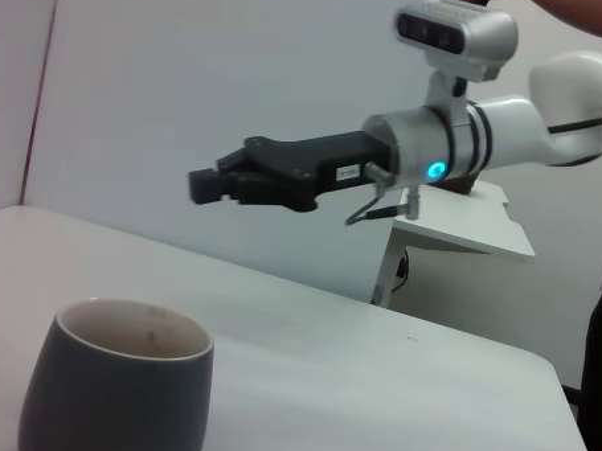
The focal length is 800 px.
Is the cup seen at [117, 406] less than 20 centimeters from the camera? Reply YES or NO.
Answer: NO
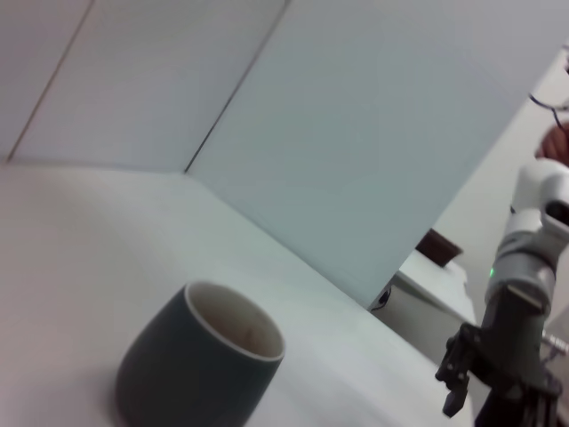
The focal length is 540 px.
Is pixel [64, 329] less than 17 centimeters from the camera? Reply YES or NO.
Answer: NO
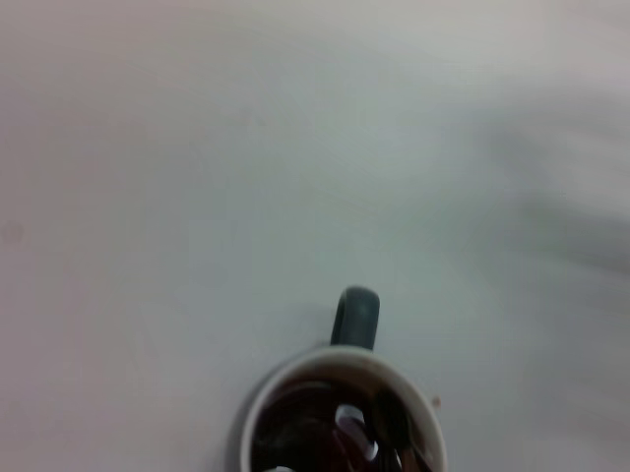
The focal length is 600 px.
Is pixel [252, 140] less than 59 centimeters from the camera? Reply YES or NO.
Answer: YES
